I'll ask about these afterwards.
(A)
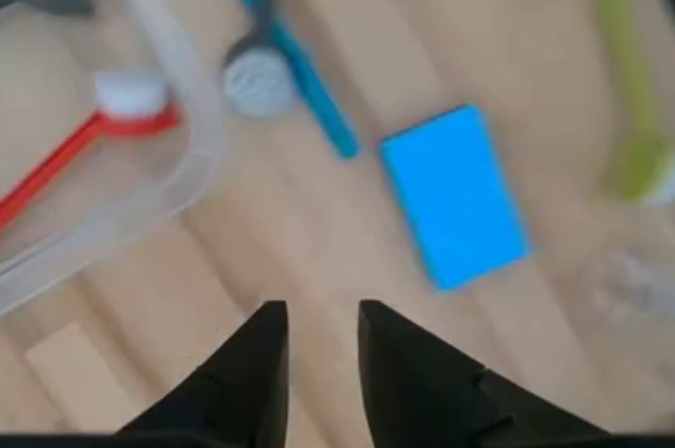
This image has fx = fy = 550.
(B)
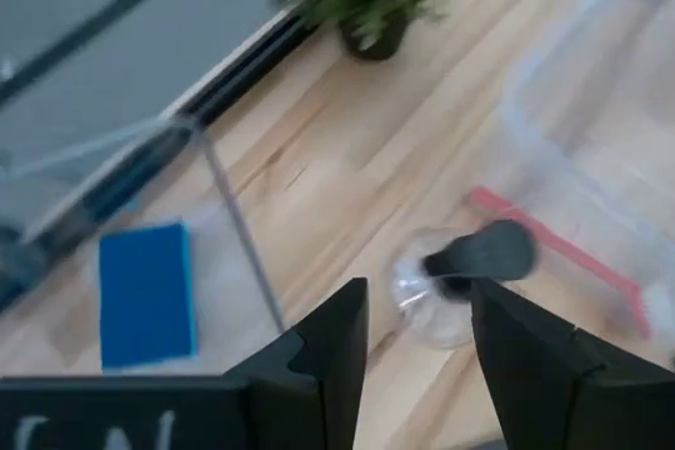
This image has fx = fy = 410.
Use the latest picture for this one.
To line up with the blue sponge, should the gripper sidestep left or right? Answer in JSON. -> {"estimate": "left"}
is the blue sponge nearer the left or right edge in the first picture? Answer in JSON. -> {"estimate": "right"}
